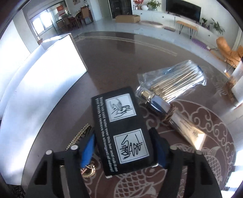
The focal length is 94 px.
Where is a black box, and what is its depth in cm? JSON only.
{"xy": [121, 134], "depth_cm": 8.5}
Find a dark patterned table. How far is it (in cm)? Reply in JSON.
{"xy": [114, 68], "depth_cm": 17.1}
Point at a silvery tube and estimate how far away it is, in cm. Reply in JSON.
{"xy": [186, 129], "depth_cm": 9.4}
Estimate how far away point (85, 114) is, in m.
0.131
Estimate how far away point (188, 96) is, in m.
0.127
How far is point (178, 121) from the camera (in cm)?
10.1
